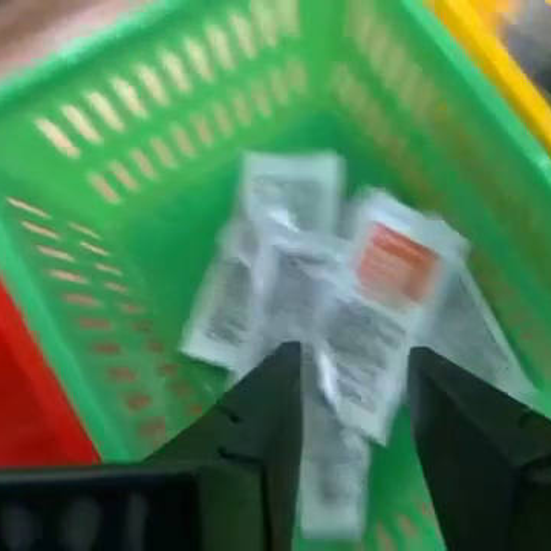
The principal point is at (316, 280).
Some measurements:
Give the packet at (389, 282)'s coordinates in the camera frame, in mm, with axes x right, y down, z forward.

(20, 1, 136)

